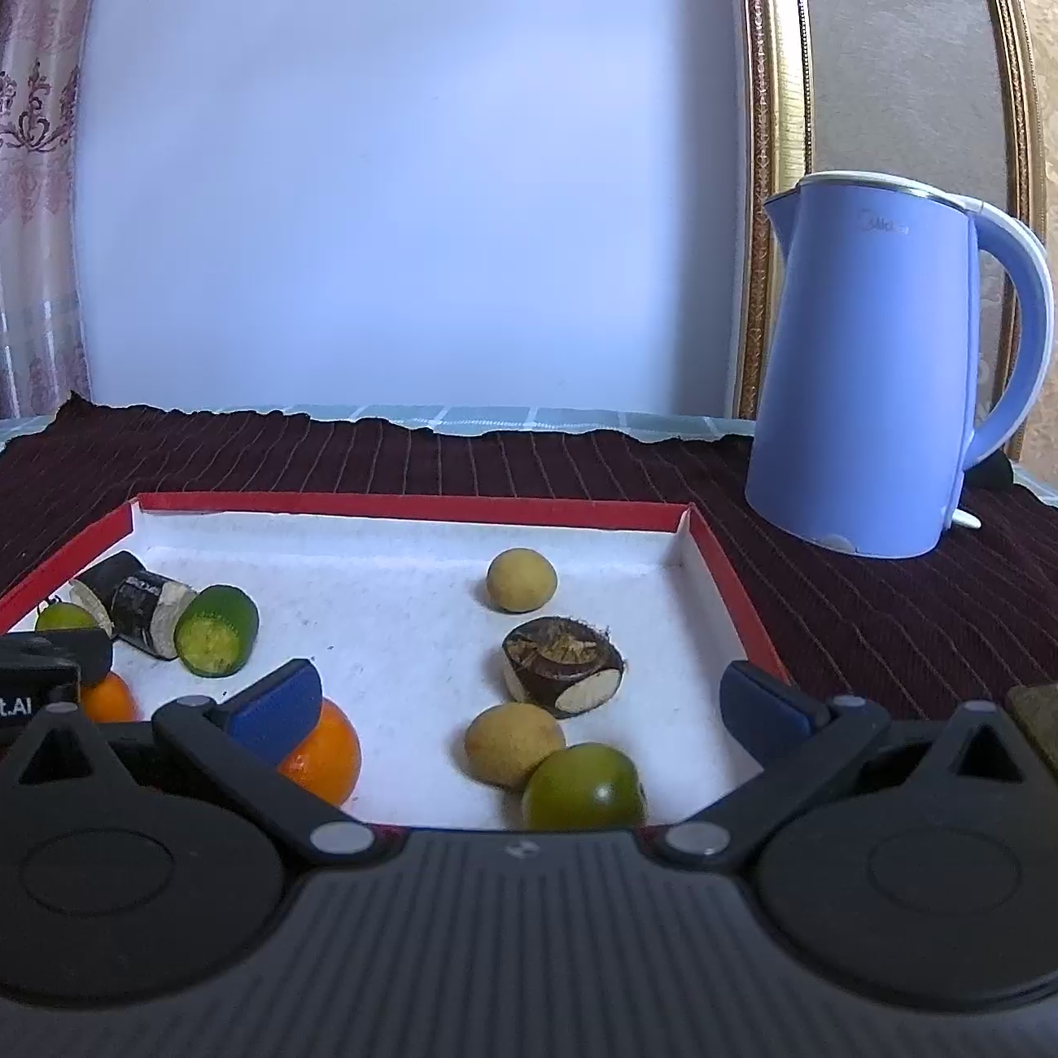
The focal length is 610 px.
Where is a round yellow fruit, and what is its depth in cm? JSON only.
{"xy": [521, 578], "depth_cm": 26.3}
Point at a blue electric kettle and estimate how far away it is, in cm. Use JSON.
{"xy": [868, 439], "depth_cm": 31.8}
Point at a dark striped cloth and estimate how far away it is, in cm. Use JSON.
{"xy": [995, 611], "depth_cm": 26.2}
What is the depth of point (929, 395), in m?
0.301
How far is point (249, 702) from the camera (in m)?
0.098
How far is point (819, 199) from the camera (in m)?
0.300
